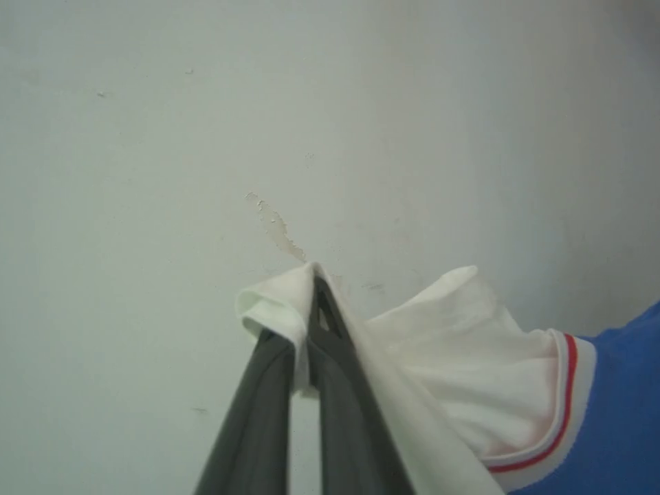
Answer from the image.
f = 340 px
Is point <562, 269> in excess of 0.2 m from the lens? (Y/N) -> Y
Is point <117, 350> in excess of 0.1 m from the lens? (Y/N) -> Y
Is point <226, 284> in excess of 0.3 m from the lens? (Y/N) -> N
Is point <437, 246> in excess of 0.25 m from the lens? (Y/N) -> Y
Is point <251, 254> in excess of 0.5 m from the lens? (Y/N) -> N
Is point <636, 183> in excess of 0.18 m from the lens? (Y/N) -> Y
Looking at this photo, what's the depth of point <418, 255>? -> 0.319 m
